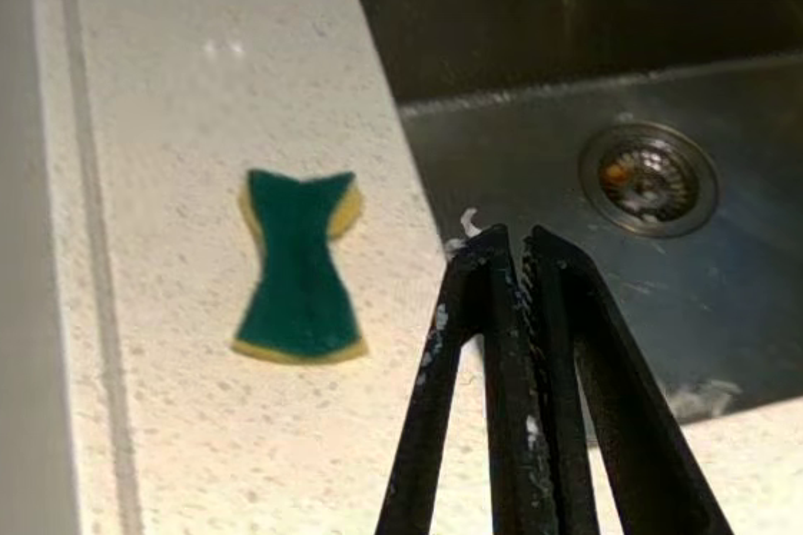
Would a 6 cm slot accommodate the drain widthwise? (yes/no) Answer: No.
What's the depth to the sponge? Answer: About 40 cm.
